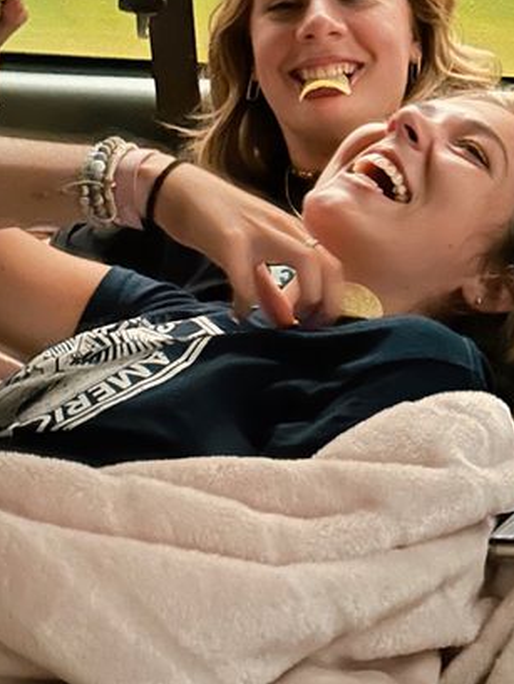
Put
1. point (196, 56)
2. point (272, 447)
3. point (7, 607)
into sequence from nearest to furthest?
point (7, 607), point (272, 447), point (196, 56)

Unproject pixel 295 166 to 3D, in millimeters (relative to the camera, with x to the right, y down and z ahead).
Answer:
(24, -112, 1084)

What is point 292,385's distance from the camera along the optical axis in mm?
958

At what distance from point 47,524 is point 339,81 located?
41 centimetres

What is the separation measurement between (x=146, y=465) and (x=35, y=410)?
143 millimetres

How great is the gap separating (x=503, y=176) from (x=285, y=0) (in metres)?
0.18

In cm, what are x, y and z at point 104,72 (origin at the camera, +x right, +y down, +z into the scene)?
(-10, -17, 110)

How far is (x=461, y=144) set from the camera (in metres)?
1.05

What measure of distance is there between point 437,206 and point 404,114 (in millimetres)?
61

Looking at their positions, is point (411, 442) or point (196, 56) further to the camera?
point (196, 56)

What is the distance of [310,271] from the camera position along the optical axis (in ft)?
2.88

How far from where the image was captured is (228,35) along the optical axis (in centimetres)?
112

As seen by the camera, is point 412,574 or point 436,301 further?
point 436,301

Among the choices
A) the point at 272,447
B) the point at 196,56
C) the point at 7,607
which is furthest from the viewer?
the point at 196,56

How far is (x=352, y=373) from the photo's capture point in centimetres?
95

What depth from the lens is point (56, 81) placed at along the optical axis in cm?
110

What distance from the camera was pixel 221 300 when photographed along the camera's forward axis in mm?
1017

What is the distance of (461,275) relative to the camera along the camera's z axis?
3.46ft

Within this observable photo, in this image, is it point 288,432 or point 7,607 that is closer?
point 7,607

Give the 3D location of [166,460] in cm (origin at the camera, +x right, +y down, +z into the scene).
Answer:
(-5, 6, 88)

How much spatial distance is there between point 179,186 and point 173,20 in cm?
25

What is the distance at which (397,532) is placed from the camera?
831 mm

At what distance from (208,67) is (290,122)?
7cm
